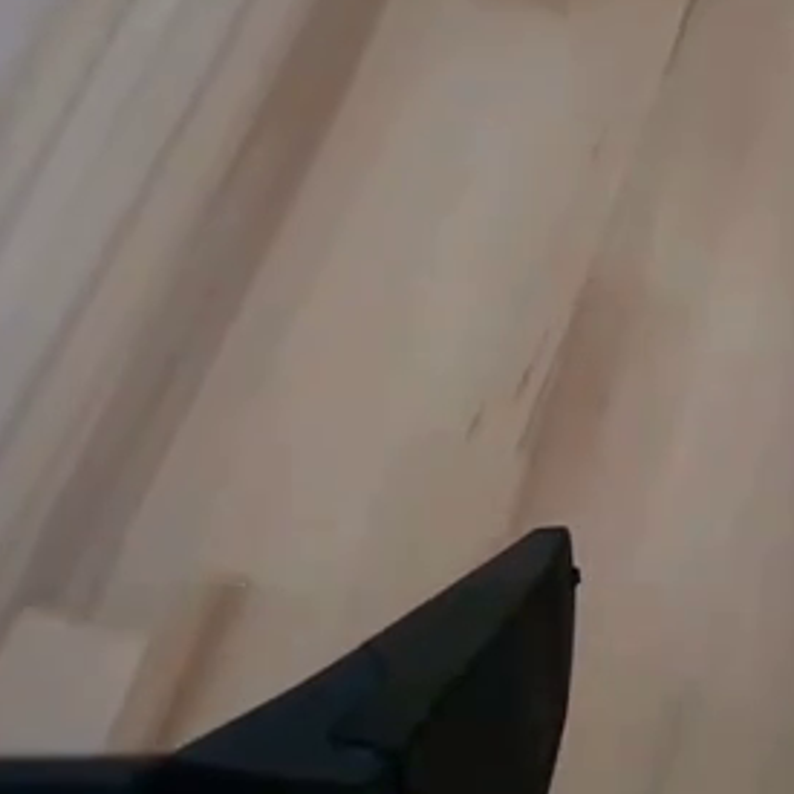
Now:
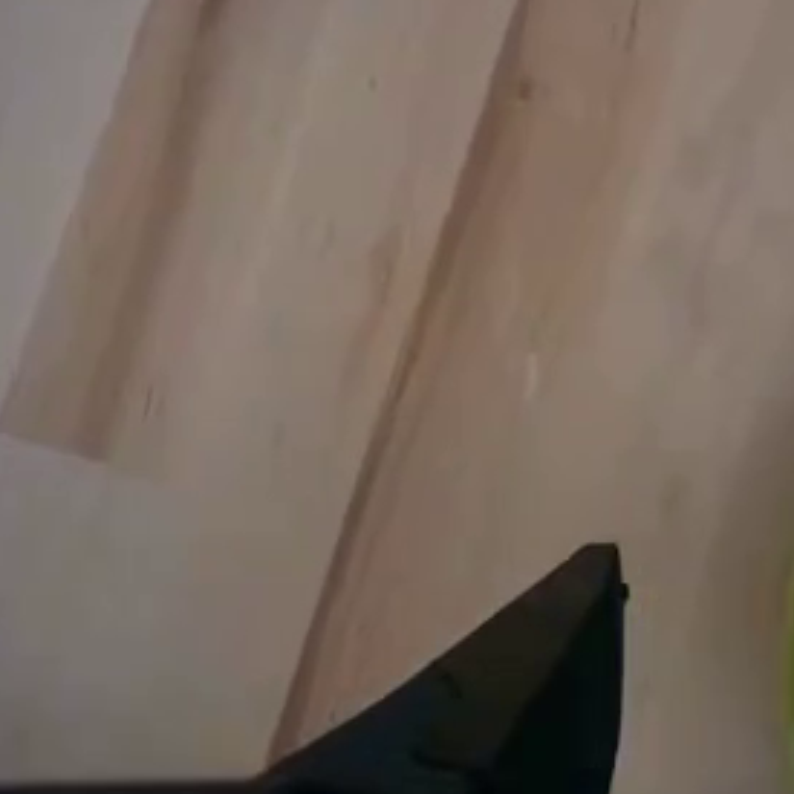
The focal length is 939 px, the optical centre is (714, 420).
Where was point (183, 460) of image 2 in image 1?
out of view
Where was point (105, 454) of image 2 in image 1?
out of view
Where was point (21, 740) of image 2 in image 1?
out of view
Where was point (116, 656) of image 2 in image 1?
out of view
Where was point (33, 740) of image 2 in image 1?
out of view
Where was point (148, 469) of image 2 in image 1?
out of view
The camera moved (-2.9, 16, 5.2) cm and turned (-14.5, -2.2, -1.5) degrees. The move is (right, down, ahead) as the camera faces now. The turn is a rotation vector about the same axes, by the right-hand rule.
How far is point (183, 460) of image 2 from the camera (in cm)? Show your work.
In image 1: out of view, so can't triangulate
Depth ≈ 24.3 cm
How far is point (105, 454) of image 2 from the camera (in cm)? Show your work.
In image 1: out of view, so can't triangulate
Depth ≈ 24.1 cm
